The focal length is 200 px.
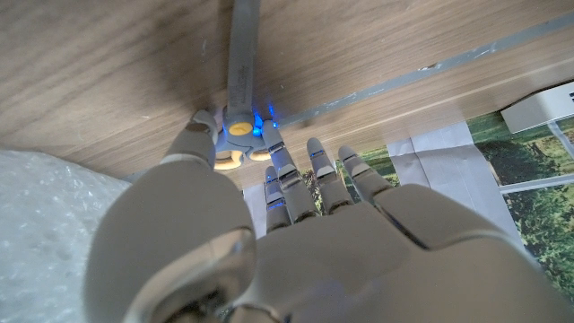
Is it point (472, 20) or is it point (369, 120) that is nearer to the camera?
point (472, 20)

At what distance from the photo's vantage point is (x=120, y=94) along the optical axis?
0.103 metres

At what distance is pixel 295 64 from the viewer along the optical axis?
115mm

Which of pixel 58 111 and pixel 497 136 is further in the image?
pixel 497 136

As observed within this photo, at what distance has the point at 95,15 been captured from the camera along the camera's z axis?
0.222 feet

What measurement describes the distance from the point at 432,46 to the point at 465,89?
0.462 feet

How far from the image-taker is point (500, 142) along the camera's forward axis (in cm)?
37.9

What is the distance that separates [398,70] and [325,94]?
0.057 meters

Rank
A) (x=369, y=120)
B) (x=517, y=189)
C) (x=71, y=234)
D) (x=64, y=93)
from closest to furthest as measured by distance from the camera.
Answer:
1. (x=64, y=93)
2. (x=71, y=234)
3. (x=369, y=120)
4. (x=517, y=189)

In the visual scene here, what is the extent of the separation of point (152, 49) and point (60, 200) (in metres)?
0.112

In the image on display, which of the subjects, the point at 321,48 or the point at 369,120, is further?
the point at 369,120

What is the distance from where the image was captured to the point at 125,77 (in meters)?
0.093

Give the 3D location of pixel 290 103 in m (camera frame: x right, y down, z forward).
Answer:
(0.006, -0.045, 0.155)

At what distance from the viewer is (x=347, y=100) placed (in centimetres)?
17.6

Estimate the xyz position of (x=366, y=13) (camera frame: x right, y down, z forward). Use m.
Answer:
(0.040, -0.067, 0.096)

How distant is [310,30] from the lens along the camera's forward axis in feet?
0.316

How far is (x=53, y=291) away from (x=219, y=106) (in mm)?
122

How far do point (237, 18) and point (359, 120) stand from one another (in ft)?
0.612

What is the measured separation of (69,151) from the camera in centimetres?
13.9

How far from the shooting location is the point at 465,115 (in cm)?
35.0

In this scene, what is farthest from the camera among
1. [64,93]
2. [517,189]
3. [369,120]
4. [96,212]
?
[517,189]

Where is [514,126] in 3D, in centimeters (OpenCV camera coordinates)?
(42.0, -6.7, 36.2)

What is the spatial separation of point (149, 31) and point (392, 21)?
11.4 cm
